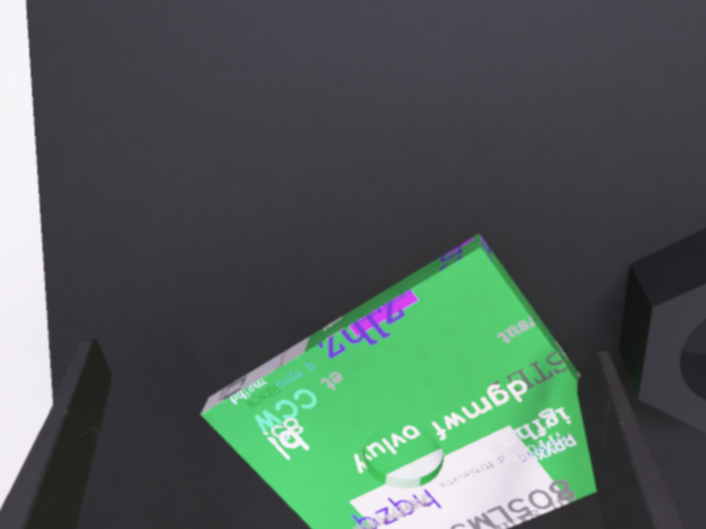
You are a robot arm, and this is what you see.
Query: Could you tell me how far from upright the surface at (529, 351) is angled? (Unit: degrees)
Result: 90°.
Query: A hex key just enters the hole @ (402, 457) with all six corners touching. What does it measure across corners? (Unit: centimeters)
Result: 2.1 cm.
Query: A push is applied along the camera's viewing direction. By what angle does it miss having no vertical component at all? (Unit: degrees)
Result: 64°.
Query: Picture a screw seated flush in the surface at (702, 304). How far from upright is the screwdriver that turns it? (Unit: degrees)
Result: 0°.
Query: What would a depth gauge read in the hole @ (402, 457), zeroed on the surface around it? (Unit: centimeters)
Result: 0.4 cm.
